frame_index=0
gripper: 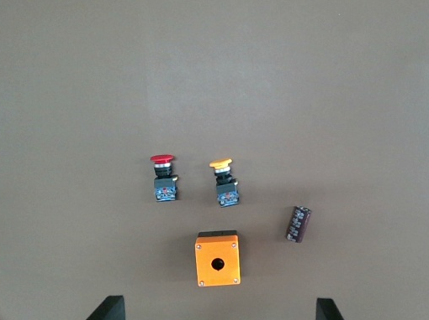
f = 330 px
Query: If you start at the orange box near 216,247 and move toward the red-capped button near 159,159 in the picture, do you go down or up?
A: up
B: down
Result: A: up
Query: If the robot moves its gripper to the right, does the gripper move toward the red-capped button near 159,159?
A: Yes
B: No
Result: B: No
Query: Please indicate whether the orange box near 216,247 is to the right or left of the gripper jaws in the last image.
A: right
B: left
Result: B: left
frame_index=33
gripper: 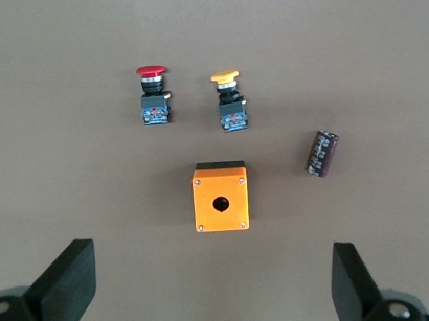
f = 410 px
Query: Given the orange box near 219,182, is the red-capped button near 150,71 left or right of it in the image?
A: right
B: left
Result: B: left
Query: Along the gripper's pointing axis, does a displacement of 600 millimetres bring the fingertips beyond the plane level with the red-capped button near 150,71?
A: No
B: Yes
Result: B: Yes
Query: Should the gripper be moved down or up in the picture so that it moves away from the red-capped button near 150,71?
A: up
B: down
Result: B: down
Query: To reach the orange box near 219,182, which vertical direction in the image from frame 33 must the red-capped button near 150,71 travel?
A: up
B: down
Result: B: down
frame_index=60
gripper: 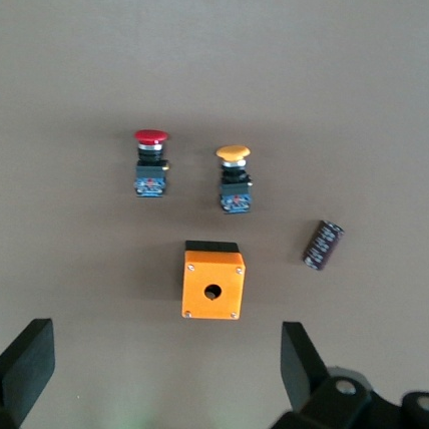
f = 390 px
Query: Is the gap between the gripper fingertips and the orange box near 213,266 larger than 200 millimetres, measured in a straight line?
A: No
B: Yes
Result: B: Yes
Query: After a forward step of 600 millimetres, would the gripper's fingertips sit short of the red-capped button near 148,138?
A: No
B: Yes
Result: A: No
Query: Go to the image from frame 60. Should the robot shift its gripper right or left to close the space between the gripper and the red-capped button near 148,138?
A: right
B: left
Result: B: left
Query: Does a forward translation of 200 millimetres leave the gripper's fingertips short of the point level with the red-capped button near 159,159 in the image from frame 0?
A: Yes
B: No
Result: A: Yes
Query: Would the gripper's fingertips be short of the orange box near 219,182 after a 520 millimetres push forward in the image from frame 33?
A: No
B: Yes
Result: A: No
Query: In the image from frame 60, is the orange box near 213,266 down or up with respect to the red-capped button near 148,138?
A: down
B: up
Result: A: down
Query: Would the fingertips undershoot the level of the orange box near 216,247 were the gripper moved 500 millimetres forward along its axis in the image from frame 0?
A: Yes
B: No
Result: B: No
